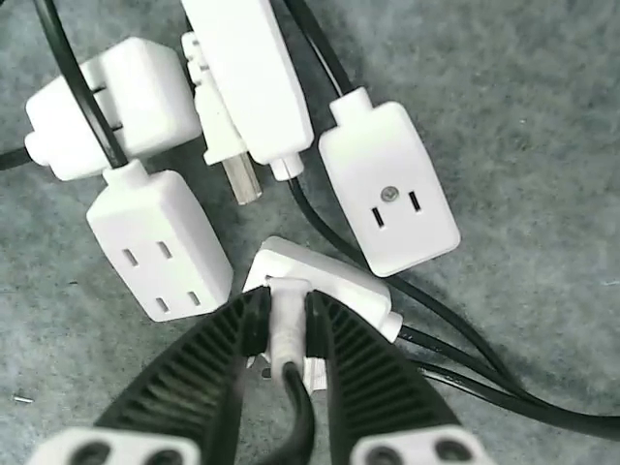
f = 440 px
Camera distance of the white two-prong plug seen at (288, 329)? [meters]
0.122m.
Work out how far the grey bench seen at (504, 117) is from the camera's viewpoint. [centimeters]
13.7cm.
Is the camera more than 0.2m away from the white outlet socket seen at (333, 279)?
No.
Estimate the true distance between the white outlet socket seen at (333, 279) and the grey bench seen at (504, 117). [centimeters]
7.5cm.
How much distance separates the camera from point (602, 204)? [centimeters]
14.3cm.
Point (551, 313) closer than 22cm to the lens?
Yes.
